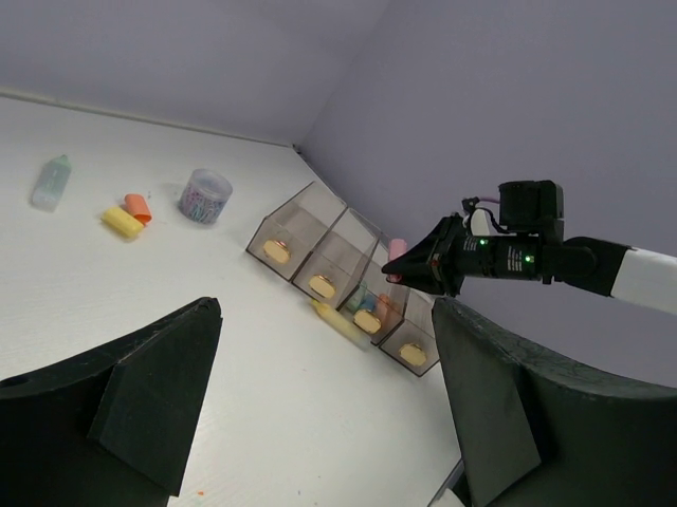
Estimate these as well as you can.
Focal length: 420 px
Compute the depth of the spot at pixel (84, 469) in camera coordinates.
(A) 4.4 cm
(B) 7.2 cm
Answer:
B
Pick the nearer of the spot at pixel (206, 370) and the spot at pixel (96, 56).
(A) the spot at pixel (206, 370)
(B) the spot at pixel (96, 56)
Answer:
A
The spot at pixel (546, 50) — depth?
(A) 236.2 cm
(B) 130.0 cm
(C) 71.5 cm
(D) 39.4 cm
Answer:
C
